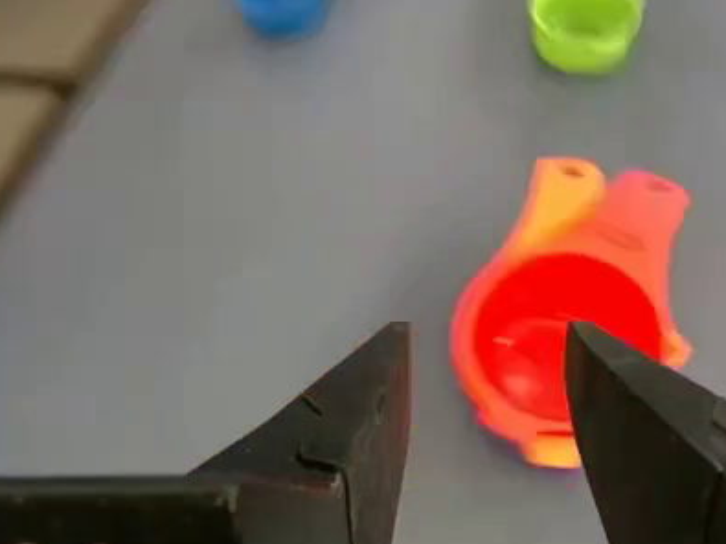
Q: For a person standing where the camera is and facing the same way, which hand, right or left, is farther from the green cup?
A: Left
Q: The green cup would fall on which page of a book spread, left or right, if the image is printed mirrored?
A: Left
